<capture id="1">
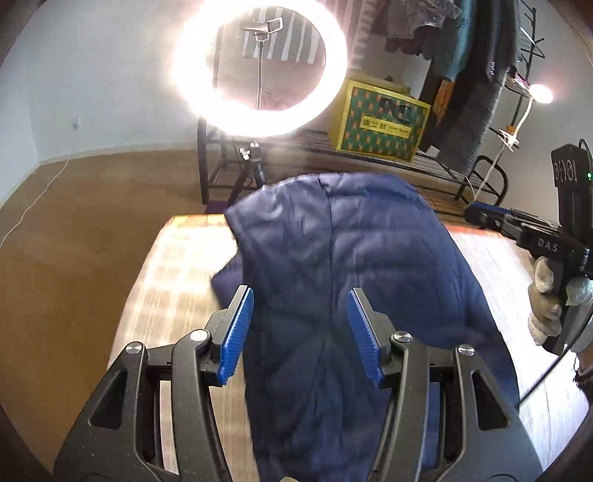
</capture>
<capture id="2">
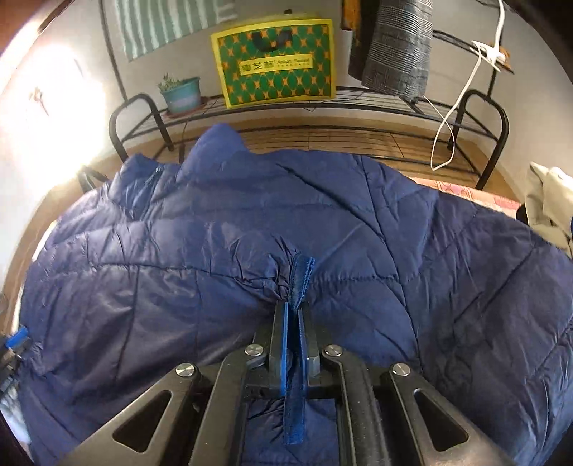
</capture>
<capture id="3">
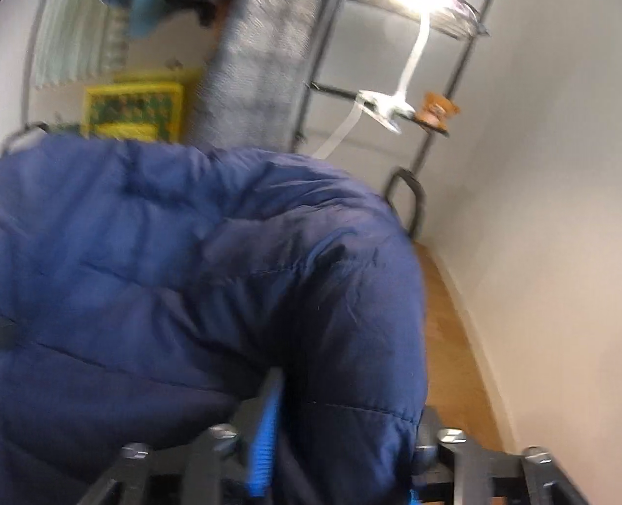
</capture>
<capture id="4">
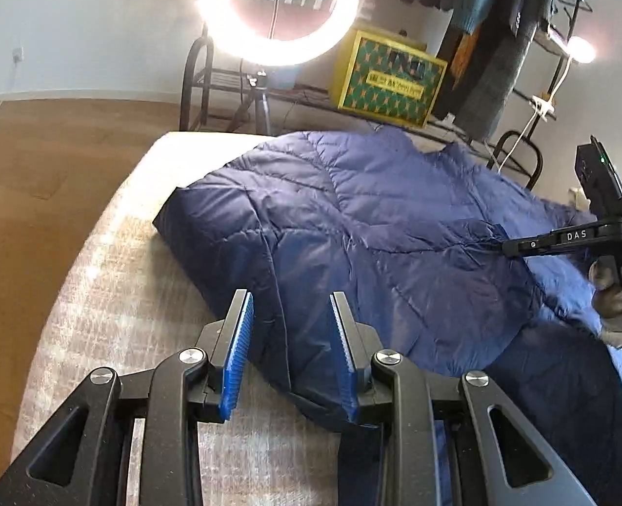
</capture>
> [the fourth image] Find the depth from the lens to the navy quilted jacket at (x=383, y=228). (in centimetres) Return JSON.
{"estimate_cm": 30.2}
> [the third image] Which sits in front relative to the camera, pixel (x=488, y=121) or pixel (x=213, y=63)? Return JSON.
{"estimate": "pixel (x=213, y=63)"}
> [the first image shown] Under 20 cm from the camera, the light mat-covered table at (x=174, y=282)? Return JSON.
{"estimate": false}
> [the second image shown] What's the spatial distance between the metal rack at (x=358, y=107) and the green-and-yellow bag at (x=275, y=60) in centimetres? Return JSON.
{"estimate_cm": 27.7}
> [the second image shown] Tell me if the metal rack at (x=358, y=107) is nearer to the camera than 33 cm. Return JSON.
{"estimate": false}
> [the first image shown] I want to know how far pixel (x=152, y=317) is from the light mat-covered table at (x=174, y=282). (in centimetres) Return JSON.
{"estimate_cm": 5.5}
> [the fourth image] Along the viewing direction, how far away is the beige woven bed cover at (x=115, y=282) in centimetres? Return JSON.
{"estimate_cm": 20.8}
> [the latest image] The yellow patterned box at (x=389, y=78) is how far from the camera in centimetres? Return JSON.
{"estimate_cm": 81.7}
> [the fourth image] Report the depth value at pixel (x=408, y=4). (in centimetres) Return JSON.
{"estimate_cm": 79.4}
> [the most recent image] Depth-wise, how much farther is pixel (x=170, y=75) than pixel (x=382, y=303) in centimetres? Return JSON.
{"estimate_cm": 89.9}
